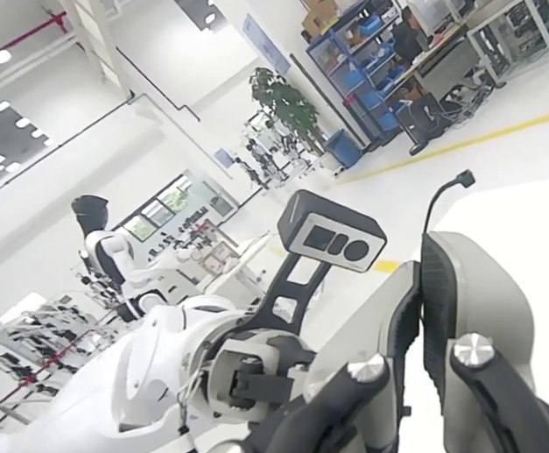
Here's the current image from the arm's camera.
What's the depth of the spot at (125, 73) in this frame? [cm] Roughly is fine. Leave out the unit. 750
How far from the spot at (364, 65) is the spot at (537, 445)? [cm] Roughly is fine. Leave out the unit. 491
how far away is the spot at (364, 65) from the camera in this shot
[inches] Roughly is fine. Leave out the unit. 177
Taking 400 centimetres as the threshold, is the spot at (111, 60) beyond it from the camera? yes
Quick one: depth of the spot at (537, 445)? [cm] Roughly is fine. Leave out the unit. 6
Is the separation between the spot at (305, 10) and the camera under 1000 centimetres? yes
